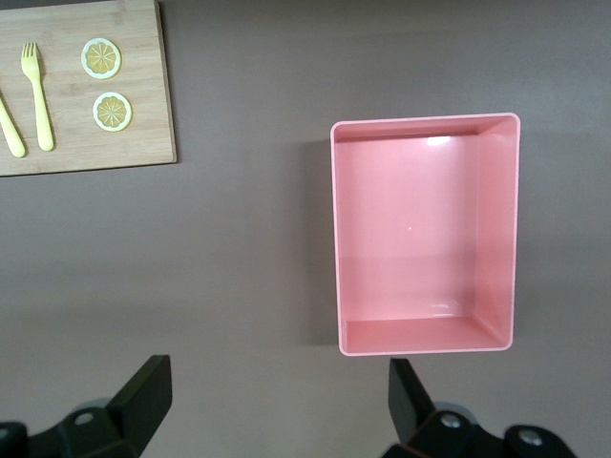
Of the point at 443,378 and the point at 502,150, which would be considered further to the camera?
the point at 443,378

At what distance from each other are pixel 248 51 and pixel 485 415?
71.7 cm

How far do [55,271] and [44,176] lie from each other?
15.9 centimetres

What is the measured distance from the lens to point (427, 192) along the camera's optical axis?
0.581 metres

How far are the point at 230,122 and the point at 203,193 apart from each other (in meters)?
0.119

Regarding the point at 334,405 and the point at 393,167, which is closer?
the point at 393,167

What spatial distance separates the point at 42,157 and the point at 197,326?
368 millimetres

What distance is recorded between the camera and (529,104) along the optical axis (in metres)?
0.554

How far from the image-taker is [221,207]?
59.6 centimetres

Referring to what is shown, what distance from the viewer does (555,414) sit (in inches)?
24.70

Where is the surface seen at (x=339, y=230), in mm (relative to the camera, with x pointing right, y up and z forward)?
(51, 0, 596)

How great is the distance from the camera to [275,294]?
0.615m

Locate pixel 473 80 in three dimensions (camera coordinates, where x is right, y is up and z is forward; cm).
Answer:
(24.9, 22.6, 55.2)

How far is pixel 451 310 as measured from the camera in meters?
0.609

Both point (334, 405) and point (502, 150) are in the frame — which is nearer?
point (502, 150)

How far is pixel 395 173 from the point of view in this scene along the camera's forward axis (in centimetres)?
57.8

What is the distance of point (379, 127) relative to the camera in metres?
0.504
